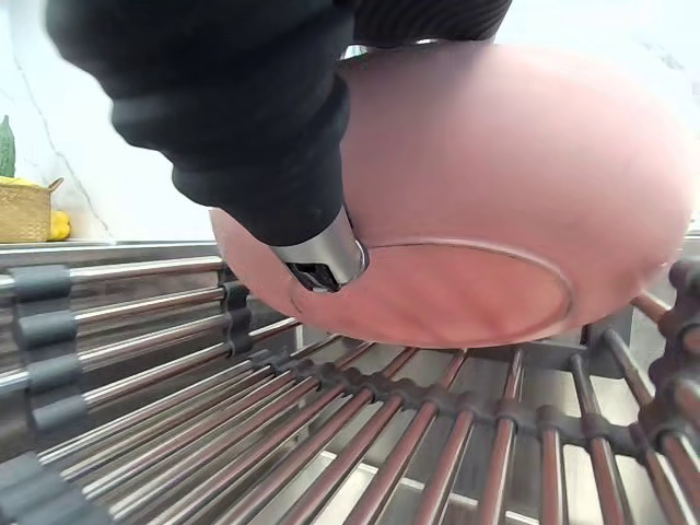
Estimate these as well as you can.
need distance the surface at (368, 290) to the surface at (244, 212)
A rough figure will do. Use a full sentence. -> The Euclidean distance from the surface at (368, 290) to the surface at (244, 212) measures 0.07 m.
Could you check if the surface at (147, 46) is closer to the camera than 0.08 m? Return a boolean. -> True
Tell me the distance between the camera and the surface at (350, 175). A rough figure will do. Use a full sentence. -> The distance between the camera and the surface at (350, 175) comes out to 0.09 m.
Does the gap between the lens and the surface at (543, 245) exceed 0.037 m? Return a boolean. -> True
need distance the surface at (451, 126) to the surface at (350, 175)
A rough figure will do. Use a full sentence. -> The distance separating the surface at (451, 126) and the surface at (350, 175) is roughly 0.03 m.
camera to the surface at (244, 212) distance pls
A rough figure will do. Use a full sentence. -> Seen from the camera, the surface at (244, 212) lies at a depth of 0.06 m.
